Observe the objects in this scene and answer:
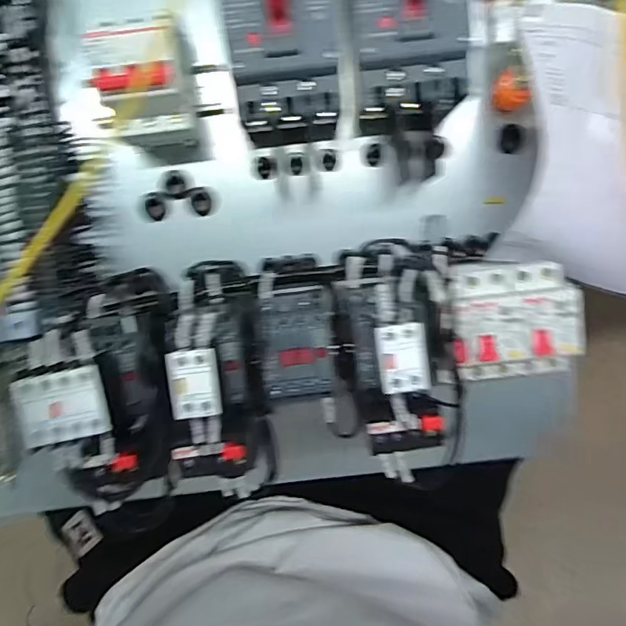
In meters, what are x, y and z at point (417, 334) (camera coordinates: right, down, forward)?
(0.060, 0.012, 0.286)

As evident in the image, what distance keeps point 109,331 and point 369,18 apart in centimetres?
25.6

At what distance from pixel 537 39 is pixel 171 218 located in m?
0.286

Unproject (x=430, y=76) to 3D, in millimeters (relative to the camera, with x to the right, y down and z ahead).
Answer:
(77, -154, 327)

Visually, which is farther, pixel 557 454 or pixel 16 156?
pixel 557 454

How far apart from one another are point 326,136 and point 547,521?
0.967 metres

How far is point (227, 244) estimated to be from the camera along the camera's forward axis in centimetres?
39.2

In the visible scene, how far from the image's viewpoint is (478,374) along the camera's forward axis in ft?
1.183

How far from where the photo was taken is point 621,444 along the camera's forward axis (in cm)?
94.2

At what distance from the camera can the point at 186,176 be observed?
38.9 cm

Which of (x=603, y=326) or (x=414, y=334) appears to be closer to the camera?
(x=414, y=334)

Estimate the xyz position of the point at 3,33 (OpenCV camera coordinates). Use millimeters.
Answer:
(-221, -200, 359)

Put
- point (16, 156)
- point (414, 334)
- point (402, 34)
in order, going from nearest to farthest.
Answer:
1. point (414, 334)
2. point (402, 34)
3. point (16, 156)

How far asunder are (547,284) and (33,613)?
1.187m

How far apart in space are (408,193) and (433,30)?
116mm

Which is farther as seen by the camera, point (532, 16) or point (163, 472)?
point (532, 16)

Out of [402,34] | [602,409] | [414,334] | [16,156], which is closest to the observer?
[414,334]

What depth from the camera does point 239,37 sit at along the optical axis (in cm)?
31.3

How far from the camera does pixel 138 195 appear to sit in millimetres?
387

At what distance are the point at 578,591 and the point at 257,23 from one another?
111.3 centimetres

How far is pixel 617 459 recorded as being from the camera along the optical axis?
37.38 inches

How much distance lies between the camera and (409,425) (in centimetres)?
30.3

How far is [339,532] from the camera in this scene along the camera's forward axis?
0.437 meters
